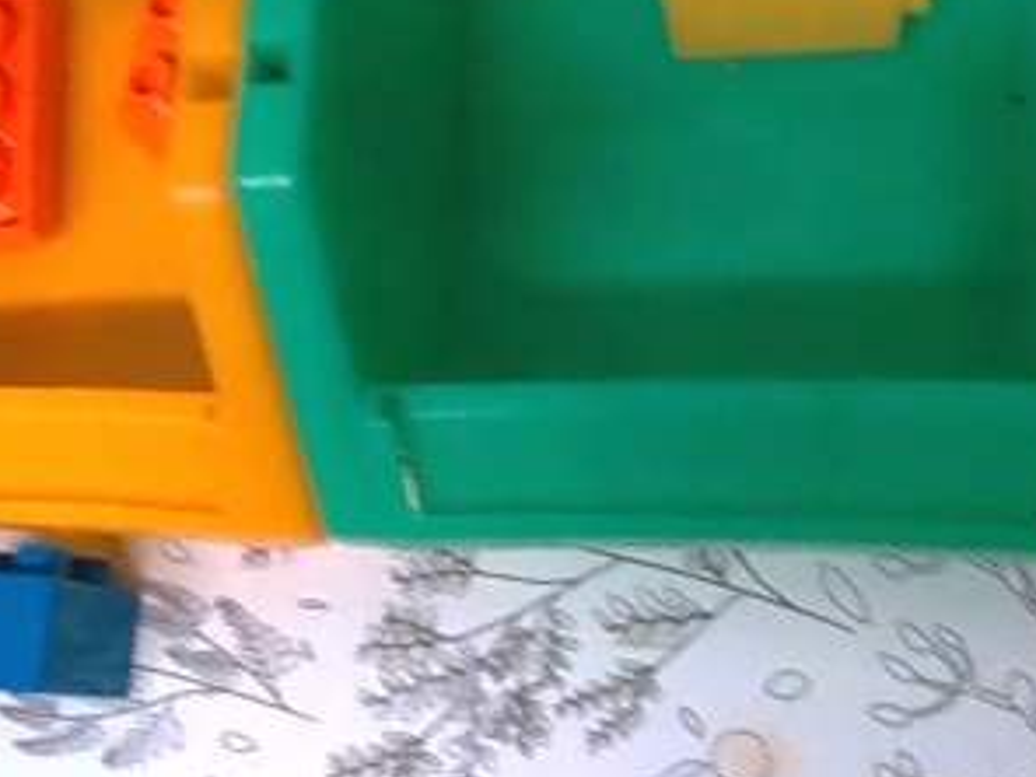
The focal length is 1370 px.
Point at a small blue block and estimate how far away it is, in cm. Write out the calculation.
Pixel: (12, 621)
Edge pixels: (5, 690), (21, 547)
Span in pixels = √((21 − 5)² + (690 − 547)²) = 144 px
Real span ≈ 2.4 cm
Distance from the camera = focal length × real span / span in pixels = 1370 × 2.4 / 144 = 22.8 cm
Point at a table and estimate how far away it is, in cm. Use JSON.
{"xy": [687, 691], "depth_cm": 22.2}
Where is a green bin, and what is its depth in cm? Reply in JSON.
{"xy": [757, 446], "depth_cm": 18.8}
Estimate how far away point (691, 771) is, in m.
0.22
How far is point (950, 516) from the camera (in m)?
0.19
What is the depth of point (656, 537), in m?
0.20
